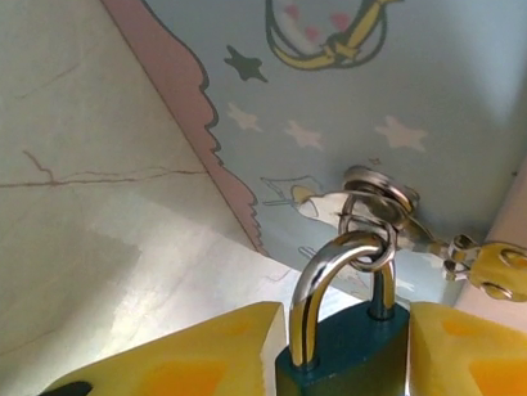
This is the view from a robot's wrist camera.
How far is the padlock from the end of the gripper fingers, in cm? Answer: 1.1cm.
